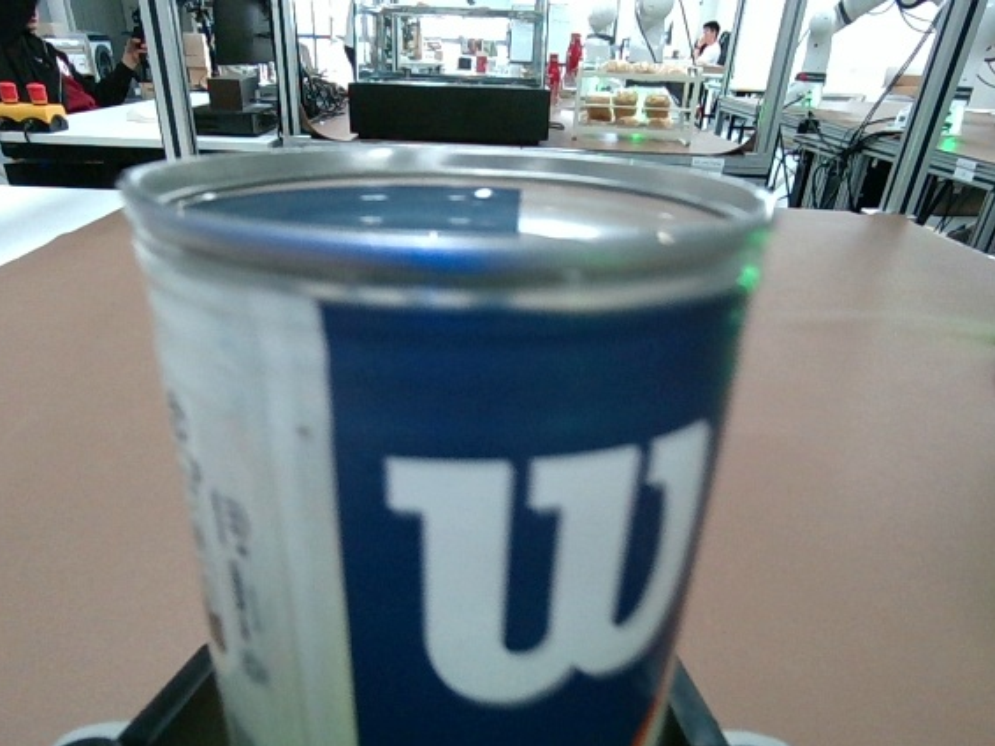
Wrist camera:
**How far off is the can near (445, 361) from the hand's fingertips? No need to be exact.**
0.12 m.

